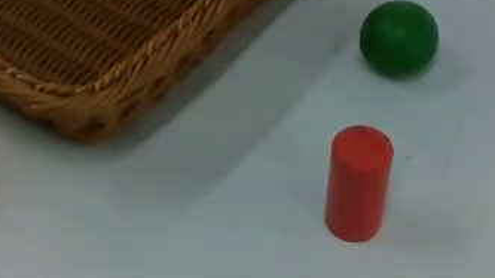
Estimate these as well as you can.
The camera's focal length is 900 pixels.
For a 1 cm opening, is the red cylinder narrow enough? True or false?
false
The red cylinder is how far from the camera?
42.3 cm
